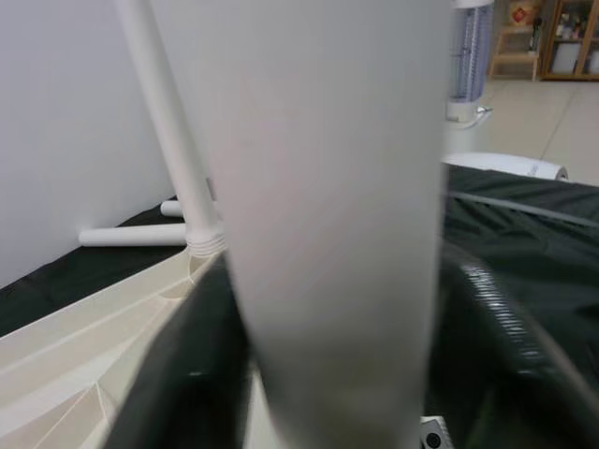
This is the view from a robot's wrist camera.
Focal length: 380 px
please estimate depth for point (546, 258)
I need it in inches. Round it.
Roughly 16 inches.
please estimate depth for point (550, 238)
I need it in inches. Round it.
Roughly 17 inches.
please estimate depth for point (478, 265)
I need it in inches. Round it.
Roughly 3 inches.
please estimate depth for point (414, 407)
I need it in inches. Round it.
Roughly 3 inches.
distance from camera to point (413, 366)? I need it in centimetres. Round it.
Roughly 6 centimetres.
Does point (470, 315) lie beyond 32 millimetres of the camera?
Yes.
